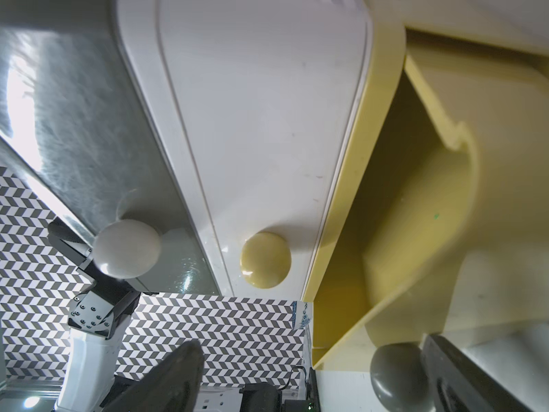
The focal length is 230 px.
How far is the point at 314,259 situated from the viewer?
0.484ft

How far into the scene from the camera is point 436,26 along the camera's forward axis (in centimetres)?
6.5

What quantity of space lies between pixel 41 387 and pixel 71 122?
129.8 cm

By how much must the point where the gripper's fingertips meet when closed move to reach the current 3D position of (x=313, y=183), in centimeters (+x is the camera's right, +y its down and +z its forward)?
(0.6, -6.1, 0.2)

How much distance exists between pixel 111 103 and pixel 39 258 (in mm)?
994

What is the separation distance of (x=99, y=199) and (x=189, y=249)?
53mm

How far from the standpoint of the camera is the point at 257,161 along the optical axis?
0.287 feet

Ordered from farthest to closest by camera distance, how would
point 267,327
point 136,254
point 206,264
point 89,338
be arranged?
point 267,327
point 89,338
point 206,264
point 136,254

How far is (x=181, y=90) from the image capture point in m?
0.070

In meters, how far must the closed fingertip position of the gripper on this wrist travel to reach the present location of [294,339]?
0.748

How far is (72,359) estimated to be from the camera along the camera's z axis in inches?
16.00

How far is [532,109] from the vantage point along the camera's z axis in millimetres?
59

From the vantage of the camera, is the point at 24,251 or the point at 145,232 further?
the point at 24,251

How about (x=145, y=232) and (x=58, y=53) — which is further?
(x=145, y=232)

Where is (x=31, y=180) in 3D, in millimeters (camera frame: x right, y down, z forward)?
(-108, -10, 109)

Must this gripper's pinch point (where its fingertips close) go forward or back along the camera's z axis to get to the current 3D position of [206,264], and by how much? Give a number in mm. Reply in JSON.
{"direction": "forward", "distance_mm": 69}

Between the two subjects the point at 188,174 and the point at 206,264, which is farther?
the point at 206,264

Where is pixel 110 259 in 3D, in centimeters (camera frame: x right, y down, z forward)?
(-7.7, 2.3, 11.2)

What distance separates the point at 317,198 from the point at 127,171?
0.080m

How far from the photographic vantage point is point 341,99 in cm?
6.9

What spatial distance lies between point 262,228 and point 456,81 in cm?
9.4

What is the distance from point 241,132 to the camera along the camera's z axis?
0.259 ft

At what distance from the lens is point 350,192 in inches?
3.87

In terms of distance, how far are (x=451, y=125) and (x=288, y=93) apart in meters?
0.043

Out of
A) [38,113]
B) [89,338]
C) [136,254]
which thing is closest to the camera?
[38,113]

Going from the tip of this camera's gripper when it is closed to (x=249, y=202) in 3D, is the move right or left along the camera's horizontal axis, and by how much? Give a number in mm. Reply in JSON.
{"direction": "left", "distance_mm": 21}

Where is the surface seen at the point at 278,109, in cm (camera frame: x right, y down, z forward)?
(0.2, -2.8, 7.2)
